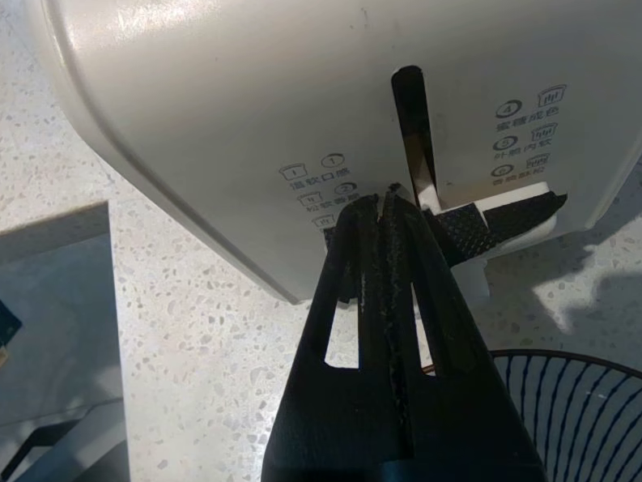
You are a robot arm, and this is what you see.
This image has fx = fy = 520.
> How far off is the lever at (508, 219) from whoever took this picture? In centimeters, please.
12.3 centimeters
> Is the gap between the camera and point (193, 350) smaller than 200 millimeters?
nope
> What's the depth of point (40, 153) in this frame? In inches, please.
11.4 inches
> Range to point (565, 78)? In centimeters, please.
9.3 centimeters
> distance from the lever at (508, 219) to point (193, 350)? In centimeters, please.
16.3 centimeters
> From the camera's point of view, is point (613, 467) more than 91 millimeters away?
yep
